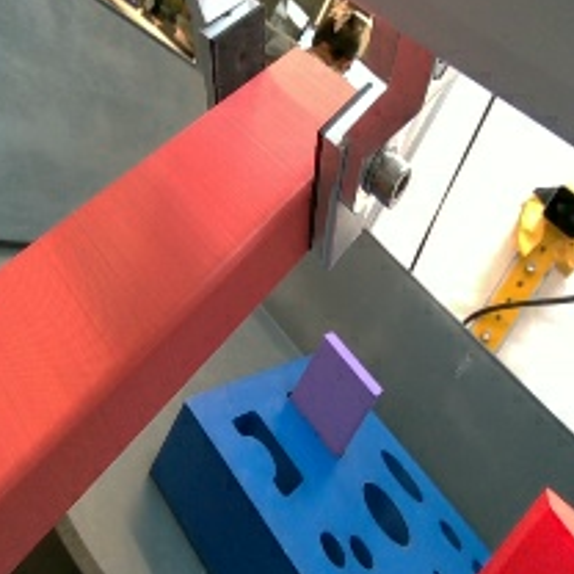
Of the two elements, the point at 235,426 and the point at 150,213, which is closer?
the point at 150,213

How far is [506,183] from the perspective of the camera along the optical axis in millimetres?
606

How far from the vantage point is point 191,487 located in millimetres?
266

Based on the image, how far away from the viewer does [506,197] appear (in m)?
0.605

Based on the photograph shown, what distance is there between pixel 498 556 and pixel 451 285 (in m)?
0.415

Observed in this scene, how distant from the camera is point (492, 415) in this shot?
0.500m

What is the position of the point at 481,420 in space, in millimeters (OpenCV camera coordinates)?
(220, 114, 502)

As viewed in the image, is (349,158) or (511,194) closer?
(349,158)

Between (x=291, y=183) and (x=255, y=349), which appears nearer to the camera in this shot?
(x=291, y=183)

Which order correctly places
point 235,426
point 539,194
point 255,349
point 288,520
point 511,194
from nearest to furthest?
point 288,520 → point 235,426 → point 255,349 → point 539,194 → point 511,194

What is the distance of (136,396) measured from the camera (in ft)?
0.308

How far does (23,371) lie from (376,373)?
491 mm

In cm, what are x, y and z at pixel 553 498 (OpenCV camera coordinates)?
(13.4, 8.0, 22.6)

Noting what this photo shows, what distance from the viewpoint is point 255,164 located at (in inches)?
4.55

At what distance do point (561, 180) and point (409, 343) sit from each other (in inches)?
10.49

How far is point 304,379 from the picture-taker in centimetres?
35.1

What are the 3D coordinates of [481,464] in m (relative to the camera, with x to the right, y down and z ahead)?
(0.217, 0.149, 0.495)

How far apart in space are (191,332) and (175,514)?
0.206m

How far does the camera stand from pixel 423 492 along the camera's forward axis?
1.308 ft

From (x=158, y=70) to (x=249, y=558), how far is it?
1.435ft

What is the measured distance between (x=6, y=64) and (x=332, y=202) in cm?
35.6

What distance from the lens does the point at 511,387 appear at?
49.7 cm

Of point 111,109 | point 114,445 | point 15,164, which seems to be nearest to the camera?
point 114,445
